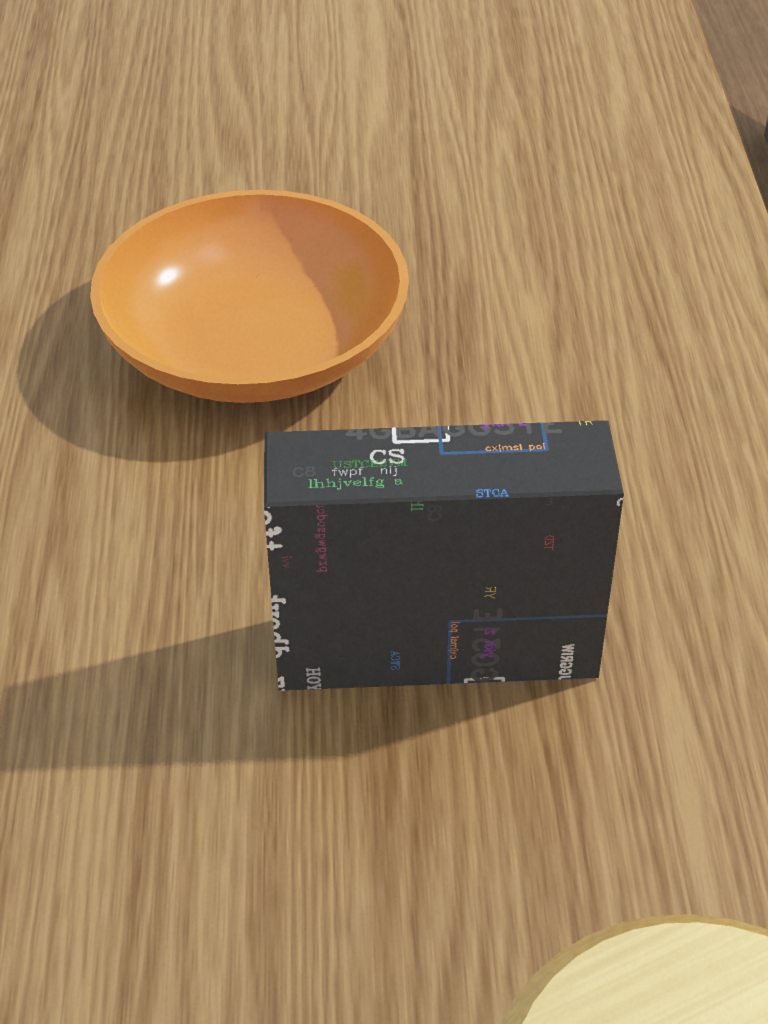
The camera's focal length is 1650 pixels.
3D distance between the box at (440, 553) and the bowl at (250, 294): 192 mm.
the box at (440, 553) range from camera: 424 mm.
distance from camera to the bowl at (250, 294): 583 mm.
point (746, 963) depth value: 280 mm.
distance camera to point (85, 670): 468 mm.
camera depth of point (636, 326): 575 mm.
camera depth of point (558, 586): 435 mm.
